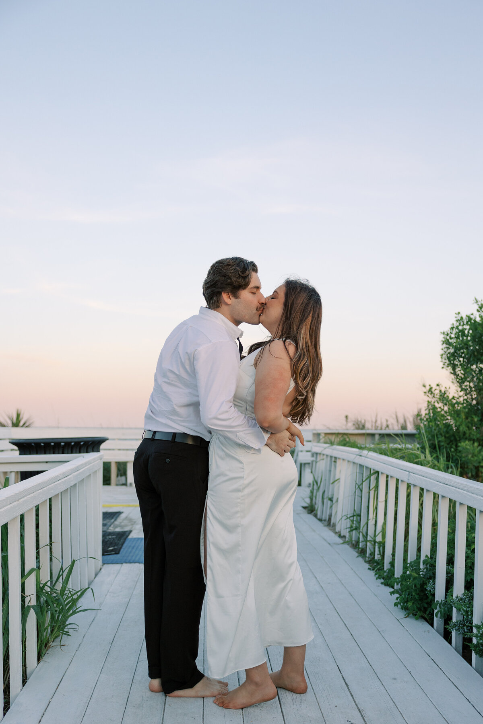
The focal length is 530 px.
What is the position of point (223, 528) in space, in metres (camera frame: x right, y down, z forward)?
(-0.07, 0.64, 2.04)

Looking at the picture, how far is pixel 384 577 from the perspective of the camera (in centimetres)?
356

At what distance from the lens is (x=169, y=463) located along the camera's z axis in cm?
206

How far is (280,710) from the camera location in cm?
200

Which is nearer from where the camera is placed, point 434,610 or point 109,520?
point 434,610

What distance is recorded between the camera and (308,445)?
745cm

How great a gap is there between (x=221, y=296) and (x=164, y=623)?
1.31 metres

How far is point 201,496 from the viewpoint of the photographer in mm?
2096

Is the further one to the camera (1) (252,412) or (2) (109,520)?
(2) (109,520)

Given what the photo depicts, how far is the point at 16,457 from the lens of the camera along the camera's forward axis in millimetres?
3936

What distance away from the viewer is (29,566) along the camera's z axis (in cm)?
228

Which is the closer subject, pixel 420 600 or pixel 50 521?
pixel 420 600

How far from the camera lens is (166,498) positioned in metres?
2.07

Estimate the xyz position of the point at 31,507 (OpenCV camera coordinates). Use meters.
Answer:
(-0.88, 0.61, 2.25)

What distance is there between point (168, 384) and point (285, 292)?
1.94 ft

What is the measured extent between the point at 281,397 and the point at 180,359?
0.41 m

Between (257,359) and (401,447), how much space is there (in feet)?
11.5

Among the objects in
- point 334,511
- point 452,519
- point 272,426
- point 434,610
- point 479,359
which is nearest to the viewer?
point 272,426

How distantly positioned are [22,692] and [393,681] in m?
1.49

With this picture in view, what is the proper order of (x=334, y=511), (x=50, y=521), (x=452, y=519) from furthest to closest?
1. (x=334, y=511)
2. (x=452, y=519)
3. (x=50, y=521)

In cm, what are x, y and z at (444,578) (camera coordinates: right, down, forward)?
(105, 112, 277)

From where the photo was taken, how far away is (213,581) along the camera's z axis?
2.02 metres

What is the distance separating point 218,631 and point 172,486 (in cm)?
56
